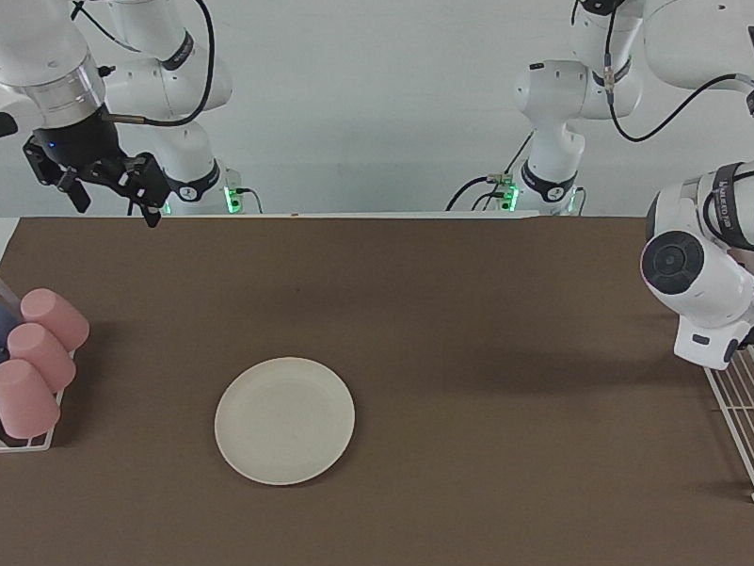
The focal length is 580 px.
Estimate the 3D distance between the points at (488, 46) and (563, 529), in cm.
131.2
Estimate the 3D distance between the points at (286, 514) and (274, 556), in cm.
6.2
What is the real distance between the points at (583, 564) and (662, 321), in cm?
50.0
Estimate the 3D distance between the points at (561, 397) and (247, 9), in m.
1.244
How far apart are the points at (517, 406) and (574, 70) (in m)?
0.656
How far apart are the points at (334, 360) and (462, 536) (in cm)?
36.9
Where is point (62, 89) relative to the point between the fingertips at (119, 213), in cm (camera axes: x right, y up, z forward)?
3.4, 7.1, -19.1
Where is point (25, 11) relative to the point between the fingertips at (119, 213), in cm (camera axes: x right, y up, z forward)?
4.1, 10.4, -25.6
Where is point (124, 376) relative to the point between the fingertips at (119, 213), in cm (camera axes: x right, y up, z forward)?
-12.6, -22.3, 30.8
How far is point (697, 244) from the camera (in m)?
0.630
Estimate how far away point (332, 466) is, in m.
0.909
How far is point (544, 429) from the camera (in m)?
0.966
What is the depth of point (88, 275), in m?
1.141
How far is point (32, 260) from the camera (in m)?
1.163
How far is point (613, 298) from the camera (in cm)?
112.8
